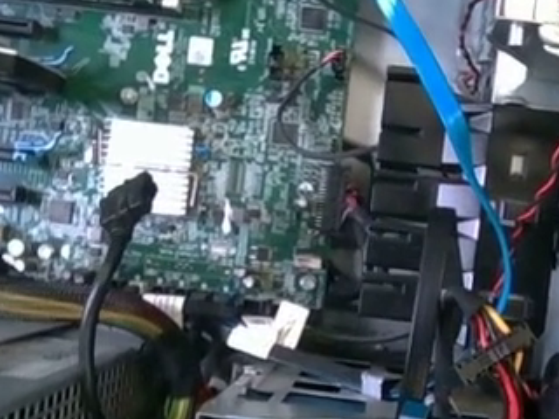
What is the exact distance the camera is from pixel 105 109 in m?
0.367

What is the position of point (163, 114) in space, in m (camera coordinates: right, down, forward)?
(-0.056, -0.047, 0.363)

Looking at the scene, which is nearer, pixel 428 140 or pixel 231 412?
pixel 231 412

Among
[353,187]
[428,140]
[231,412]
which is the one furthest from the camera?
[353,187]

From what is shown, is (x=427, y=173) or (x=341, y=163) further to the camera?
(x=341, y=163)

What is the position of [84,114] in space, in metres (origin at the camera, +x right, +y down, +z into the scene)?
(-0.095, -0.047, 0.368)

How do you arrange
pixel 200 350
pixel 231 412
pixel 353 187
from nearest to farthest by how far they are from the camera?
pixel 231 412 → pixel 200 350 → pixel 353 187

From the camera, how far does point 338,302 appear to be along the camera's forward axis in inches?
13.80

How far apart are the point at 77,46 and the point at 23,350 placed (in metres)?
0.156

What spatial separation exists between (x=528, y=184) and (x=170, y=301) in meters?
0.158

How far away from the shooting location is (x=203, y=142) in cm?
35.9

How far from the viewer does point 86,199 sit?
365 millimetres

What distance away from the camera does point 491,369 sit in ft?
0.569

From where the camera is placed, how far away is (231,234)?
354 mm

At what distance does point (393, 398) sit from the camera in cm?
25.3

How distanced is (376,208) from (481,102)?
6.0cm

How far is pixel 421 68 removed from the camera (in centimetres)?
22.7

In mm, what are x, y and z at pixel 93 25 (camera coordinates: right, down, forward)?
(-91, -91, 370)

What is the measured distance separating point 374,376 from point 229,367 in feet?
0.238

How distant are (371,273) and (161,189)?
0.436 ft

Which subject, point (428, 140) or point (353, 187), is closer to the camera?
point (428, 140)

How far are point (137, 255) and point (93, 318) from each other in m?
0.095

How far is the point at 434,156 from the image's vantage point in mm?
266
